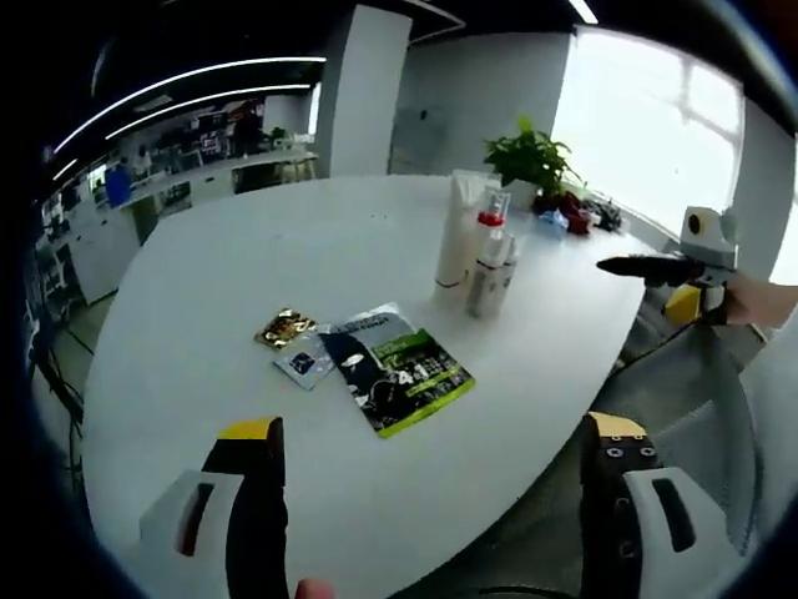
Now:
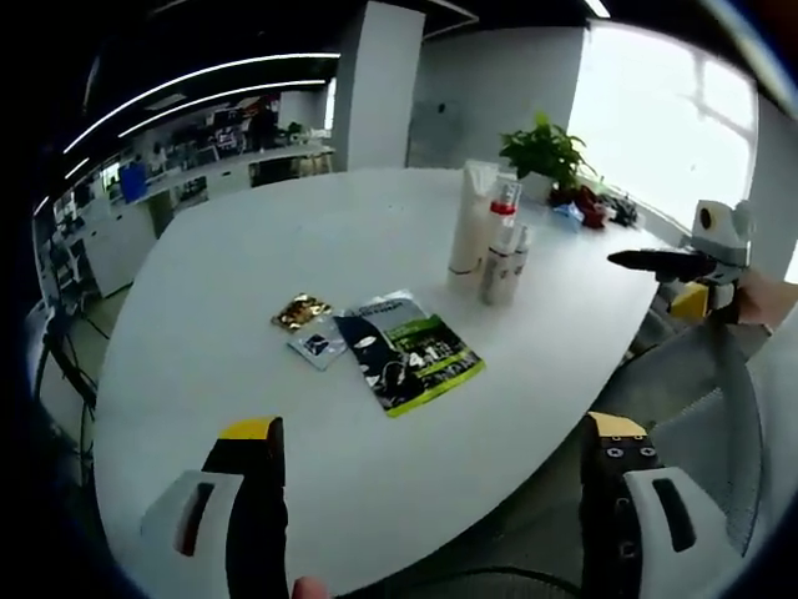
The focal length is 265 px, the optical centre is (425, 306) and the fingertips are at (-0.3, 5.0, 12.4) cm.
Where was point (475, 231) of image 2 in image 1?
[463, 243]
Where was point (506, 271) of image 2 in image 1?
[495, 284]
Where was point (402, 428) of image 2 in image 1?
[393, 450]
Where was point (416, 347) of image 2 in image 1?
[405, 364]
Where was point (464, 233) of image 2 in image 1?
[451, 246]
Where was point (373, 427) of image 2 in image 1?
[364, 449]
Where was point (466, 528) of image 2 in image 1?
[466, 546]
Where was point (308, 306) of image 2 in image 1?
[292, 322]
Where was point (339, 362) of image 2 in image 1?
[326, 381]
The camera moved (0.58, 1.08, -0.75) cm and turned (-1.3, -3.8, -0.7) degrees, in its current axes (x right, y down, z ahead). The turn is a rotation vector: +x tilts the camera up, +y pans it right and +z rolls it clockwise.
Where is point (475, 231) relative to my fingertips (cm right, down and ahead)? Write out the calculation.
Match in image 1: (463, 243)
Lens distortion: small
With the camera's turn undone = (463, 243) rotated by (1.3, 3.8, 0.7) degrees = (482, 236)
Shift in x = 482 - 475 = 7 px, too small to triangulate
Estimated depth: about 33.3 cm
Right of the camera: about 6.6 cm
Down from the camera: about -9.9 cm
From the fingertips = (right, down, depth) - fingertips = (6.6, -9.9, 33.3) - (-0.3, 5.0, 12.4) = (6.9, -14.9, 20.9) cm
Between the fingers? no
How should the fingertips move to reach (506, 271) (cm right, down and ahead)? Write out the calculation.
Match in image 1: (495, 284)
Lens distortion: small
With the camera's turn undone = (495, 284) rotated by (1.3, 3.8, 0.7) degrees = (515, 278)
Shift in x = 515 - 506 = 9 px, too small to triangulate
Estimated depth: about 34.1 cm
Right of the camera: about 11.0 cm
Down from the camera: about -4.8 cm
From the fingertips = (right, down, depth) - fingertips = (11.0, -4.8, 34.1) - (-0.3, 5.0, 12.4) = (11.3, -9.8, 21.7) cm
Between the fingers? no
